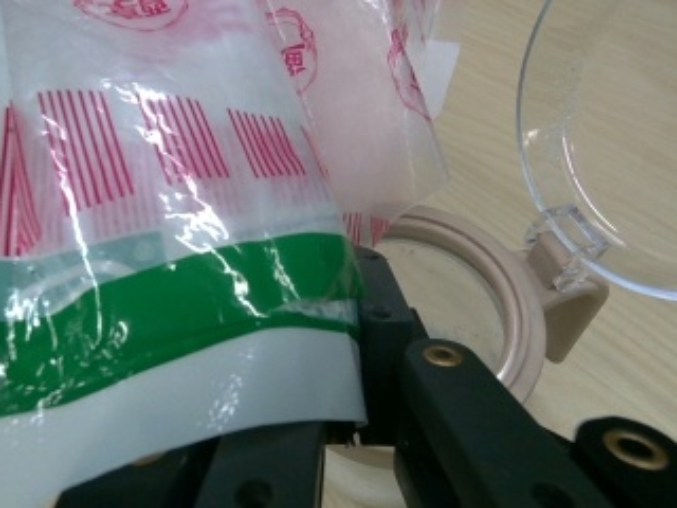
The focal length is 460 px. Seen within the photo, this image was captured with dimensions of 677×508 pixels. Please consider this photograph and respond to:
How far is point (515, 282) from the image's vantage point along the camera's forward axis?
136 mm

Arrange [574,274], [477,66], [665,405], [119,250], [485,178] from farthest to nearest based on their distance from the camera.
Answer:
1. [477,66]
2. [485,178]
3. [665,405]
4. [574,274]
5. [119,250]

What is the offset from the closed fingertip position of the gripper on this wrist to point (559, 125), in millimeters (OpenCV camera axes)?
(62, -42, 20)

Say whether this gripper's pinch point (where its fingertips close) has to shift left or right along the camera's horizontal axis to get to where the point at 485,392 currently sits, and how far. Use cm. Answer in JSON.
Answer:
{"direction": "right", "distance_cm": 2.2}

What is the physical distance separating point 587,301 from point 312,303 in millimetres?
114

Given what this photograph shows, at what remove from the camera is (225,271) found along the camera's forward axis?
65 mm

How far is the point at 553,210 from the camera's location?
0.13 metres

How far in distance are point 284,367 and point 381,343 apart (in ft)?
0.07

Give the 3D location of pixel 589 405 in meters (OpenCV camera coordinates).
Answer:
(0.107, 0.065, 0.206)

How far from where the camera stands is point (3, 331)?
0.06 metres

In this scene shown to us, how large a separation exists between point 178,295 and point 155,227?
10mm

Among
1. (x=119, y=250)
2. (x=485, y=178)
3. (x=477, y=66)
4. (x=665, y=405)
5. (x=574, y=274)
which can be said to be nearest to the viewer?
(x=119, y=250)

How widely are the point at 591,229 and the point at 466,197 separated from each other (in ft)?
0.51

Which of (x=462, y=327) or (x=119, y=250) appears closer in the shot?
(x=119, y=250)

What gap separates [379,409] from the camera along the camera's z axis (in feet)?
0.26

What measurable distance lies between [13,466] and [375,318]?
56mm

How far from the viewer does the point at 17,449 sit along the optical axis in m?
0.05

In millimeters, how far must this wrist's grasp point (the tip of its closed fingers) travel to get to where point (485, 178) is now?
203

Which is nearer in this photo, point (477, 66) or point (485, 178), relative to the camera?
point (485, 178)

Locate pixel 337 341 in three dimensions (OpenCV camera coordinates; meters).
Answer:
(0.000, 0.014, 0.074)

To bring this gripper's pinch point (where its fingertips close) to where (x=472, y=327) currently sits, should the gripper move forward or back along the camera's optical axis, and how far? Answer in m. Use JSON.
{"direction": "forward", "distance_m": 0.025}

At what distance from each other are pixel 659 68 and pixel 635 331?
0.22 meters

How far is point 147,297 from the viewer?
0.199 ft

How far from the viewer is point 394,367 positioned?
7.9 centimetres

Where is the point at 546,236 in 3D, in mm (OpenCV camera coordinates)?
(58, -5, 135)

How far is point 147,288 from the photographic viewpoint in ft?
0.20

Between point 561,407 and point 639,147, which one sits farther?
point 639,147
